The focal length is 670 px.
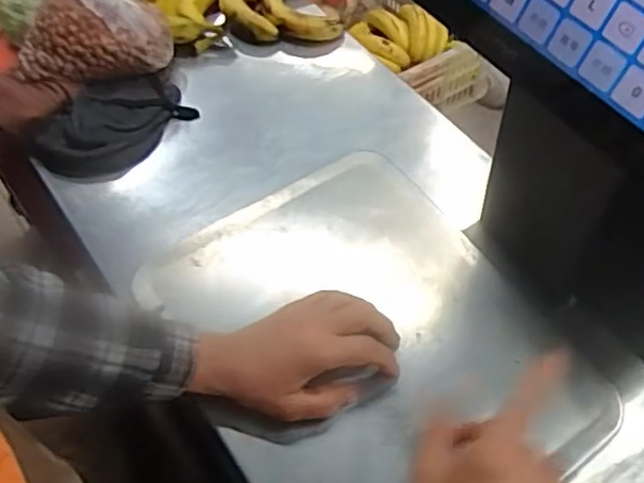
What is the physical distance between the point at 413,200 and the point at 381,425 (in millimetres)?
245

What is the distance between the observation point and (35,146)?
0.85m

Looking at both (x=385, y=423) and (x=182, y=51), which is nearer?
(x=385, y=423)

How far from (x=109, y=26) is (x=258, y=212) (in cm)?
34.1

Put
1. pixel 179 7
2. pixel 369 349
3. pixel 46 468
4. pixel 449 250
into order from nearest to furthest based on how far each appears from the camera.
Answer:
1. pixel 46 468
2. pixel 369 349
3. pixel 449 250
4. pixel 179 7

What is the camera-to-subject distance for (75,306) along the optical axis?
1.673 feet

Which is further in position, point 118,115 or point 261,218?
point 118,115

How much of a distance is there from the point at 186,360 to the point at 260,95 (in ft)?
1.64

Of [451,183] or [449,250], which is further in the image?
[451,183]

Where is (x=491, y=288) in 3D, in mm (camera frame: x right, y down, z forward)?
(164, 46, 641)

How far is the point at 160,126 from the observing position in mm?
879

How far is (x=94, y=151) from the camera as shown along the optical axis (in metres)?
0.84

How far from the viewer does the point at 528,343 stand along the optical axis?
60.1 centimetres

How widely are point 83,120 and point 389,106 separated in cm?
38.1

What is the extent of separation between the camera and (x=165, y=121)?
2.922ft

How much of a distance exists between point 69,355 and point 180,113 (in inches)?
18.53

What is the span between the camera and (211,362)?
0.54 metres

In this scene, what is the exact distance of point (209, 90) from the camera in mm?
947

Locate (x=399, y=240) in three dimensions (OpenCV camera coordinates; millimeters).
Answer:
(79, 0, 679)

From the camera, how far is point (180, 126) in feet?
2.96

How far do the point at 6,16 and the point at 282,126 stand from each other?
48.5cm

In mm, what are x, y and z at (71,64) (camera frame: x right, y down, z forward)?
(-307, -220, 866)

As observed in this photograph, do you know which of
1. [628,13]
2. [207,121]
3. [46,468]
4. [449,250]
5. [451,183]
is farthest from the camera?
[207,121]
